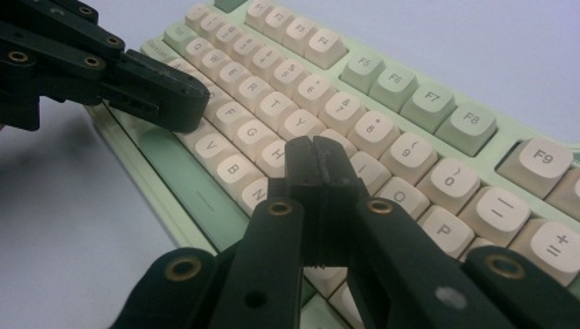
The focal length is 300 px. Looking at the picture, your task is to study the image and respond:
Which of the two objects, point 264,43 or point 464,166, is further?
point 264,43

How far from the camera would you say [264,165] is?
0.446ft

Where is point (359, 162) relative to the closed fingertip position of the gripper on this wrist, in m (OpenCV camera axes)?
(0.021, -0.007, 0.015)

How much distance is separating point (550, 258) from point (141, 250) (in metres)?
0.17

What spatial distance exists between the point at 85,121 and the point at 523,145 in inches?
9.95

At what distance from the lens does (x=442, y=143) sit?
0.424 ft

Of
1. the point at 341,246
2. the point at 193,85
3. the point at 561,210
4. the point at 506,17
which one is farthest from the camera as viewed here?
the point at 506,17

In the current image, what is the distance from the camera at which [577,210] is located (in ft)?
0.34

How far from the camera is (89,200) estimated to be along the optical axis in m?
0.17

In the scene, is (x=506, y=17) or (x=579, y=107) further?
(x=506, y=17)

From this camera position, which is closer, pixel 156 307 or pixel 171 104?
pixel 156 307

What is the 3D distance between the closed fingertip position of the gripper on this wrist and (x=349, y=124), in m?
0.04

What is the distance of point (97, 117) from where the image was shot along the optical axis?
0.18 meters

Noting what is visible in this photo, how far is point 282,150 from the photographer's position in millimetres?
137

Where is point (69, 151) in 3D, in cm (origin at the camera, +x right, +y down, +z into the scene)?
(-14.5, -0.8, 19.4)

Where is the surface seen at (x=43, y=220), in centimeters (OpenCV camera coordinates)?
(-14.1, 3.2, 16.8)

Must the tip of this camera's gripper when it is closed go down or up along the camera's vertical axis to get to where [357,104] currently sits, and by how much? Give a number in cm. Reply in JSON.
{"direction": "up", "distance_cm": 3.4}

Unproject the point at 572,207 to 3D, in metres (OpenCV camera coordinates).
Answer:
(0.100, 0.015, 0.104)

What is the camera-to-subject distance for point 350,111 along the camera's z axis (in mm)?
138

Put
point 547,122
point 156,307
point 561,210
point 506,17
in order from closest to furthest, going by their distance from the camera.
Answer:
point 156,307 < point 561,210 < point 547,122 < point 506,17

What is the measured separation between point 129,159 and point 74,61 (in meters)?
0.06

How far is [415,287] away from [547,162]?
0.10m

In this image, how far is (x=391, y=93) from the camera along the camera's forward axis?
13.9 cm

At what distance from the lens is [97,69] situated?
11.7 centimetres

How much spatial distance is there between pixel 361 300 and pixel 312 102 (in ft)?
0.33

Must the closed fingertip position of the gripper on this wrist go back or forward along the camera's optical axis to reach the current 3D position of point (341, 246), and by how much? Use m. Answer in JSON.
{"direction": "back", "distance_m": 0.033}

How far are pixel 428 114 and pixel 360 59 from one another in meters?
0.05
